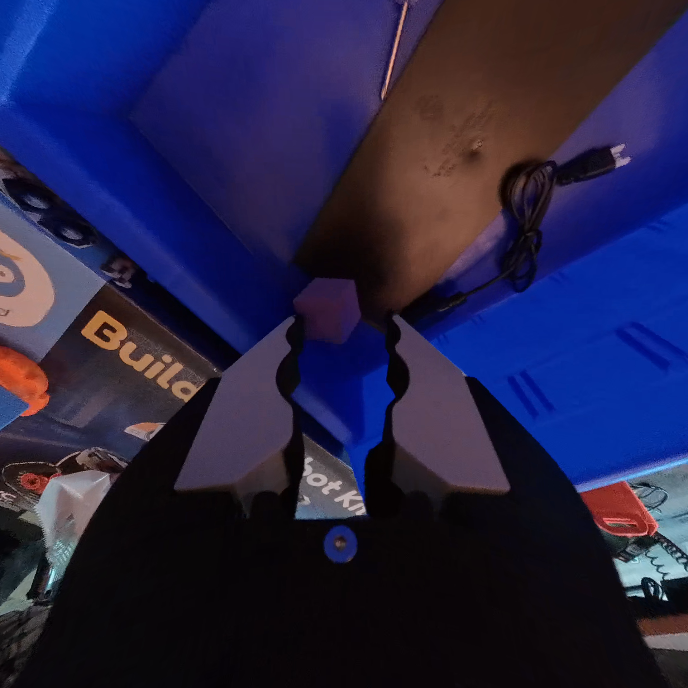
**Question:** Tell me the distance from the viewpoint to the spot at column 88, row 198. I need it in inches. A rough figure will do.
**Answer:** roughly 4 in

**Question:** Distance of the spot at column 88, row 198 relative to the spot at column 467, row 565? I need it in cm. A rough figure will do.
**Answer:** roughly 15 cm

